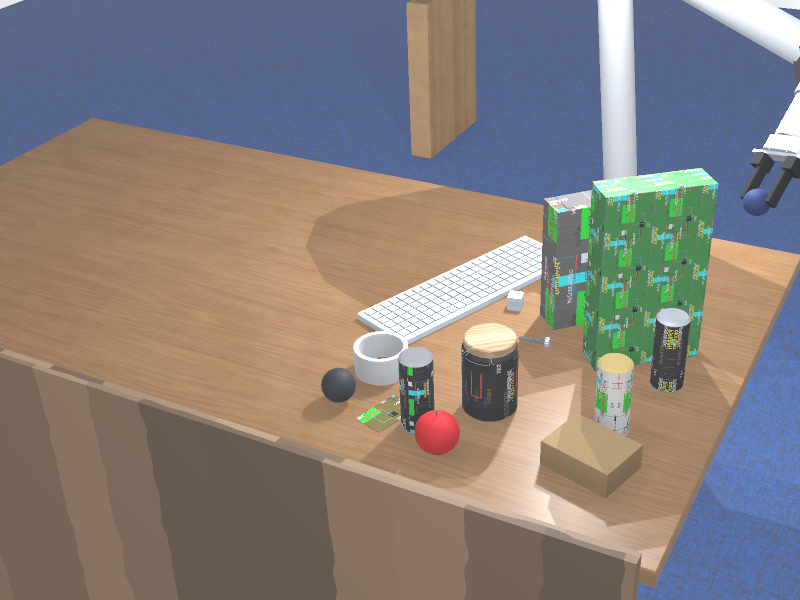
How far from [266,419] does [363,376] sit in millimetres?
181

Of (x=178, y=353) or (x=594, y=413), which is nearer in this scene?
(x=594, y=413)

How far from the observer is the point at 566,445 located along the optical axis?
1.642m

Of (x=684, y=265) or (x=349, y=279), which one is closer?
(x=684, y=265)

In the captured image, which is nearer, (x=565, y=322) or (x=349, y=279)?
(x=565, y=322)

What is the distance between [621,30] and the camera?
2.050 metres

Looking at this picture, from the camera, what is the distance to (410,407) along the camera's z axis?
1.719 m

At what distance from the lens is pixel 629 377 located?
1.655 m

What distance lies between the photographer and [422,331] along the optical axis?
1976mm

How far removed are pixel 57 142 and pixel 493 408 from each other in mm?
1565

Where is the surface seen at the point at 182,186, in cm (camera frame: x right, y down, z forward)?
(-49.7, -25.9, 255.9)

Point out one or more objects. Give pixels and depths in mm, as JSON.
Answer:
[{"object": "cube", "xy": [515, 300], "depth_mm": 2036}]

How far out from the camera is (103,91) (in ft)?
16.777

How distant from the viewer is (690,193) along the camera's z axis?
5.694 ft

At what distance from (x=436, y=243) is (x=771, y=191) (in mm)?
745

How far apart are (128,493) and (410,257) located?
2.557 feet

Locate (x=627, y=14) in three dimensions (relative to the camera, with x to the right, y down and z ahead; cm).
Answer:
(41.5, -52.1, 204.4)

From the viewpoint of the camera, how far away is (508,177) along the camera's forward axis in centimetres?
417.1
